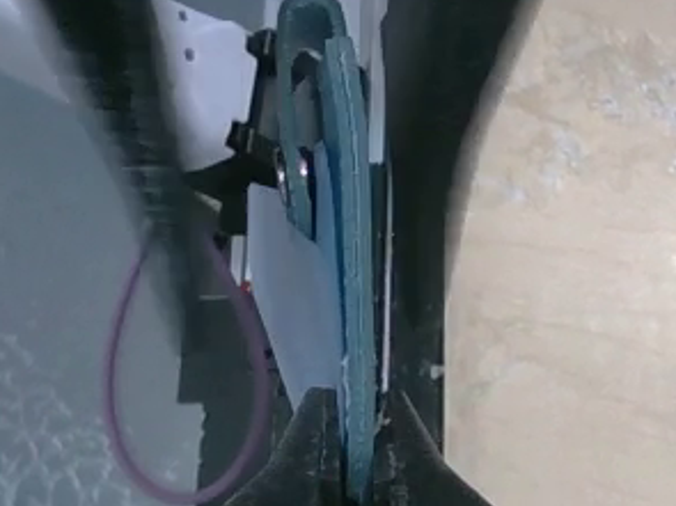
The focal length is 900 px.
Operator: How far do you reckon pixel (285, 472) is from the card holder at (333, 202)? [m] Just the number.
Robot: 0.044
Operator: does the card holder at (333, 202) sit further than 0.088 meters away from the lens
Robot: Yes.
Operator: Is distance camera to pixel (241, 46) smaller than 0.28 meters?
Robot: No.
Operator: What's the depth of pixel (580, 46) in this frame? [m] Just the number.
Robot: 0.549
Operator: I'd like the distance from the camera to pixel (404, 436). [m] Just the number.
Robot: 0.115
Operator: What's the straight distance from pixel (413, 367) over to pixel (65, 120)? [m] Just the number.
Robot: 0.326
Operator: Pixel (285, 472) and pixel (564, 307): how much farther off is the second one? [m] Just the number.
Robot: 0.395
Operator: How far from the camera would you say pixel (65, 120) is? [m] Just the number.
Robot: 0.664
